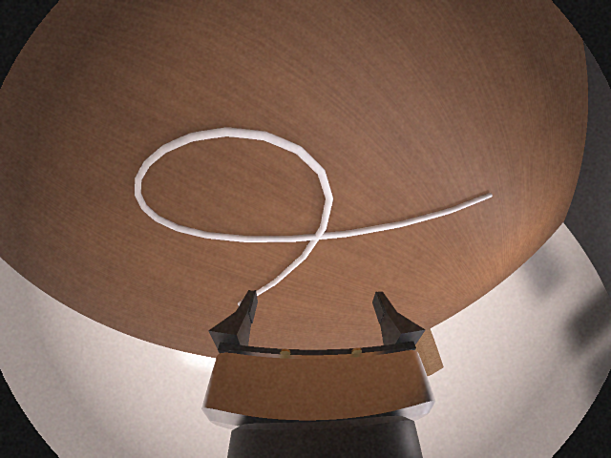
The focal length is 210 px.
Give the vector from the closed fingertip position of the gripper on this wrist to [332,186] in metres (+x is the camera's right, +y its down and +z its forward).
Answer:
(0.014, -0.080, 0.029)

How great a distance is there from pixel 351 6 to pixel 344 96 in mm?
63

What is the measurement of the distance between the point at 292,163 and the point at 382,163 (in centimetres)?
7.0

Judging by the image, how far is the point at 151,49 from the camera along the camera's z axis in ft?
0.222

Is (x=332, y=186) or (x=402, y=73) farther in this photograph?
(x=332, y=186)

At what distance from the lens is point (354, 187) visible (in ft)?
0.543

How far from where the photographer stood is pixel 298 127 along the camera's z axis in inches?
4.95

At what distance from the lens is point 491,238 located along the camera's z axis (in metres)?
0.264

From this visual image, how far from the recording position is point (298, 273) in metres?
0.242

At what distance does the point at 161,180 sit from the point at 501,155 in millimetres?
335

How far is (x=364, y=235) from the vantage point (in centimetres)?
20.9

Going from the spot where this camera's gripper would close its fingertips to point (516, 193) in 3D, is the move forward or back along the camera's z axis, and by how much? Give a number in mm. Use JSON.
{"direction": "forward", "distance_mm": 60}

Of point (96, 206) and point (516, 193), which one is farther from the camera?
point (516, 193)

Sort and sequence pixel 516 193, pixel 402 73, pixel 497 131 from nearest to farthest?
pixel 402 73 → pixel 497 131 → pixel 516 193

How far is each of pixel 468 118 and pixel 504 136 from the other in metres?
0.071

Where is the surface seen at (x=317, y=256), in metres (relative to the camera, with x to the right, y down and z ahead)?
(0.013, 0.029, 0.223)

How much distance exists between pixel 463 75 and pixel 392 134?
84 mm

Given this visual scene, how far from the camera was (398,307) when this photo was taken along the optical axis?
1.276ft

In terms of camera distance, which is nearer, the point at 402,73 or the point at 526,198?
the point at 402,73

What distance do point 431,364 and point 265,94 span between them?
2687 mm

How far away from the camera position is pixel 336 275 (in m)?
0.256

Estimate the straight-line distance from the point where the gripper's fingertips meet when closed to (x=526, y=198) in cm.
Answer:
38.3

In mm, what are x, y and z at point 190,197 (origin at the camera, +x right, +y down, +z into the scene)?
(-93, -25, 151)

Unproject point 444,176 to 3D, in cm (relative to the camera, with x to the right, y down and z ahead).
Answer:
(13.3, -5.1, 16.5)

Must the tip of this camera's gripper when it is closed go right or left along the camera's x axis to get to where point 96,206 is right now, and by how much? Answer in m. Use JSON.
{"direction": "left", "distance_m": 0.216}

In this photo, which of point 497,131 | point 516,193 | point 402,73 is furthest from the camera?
point 516,193

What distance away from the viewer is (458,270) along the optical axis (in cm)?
32.2
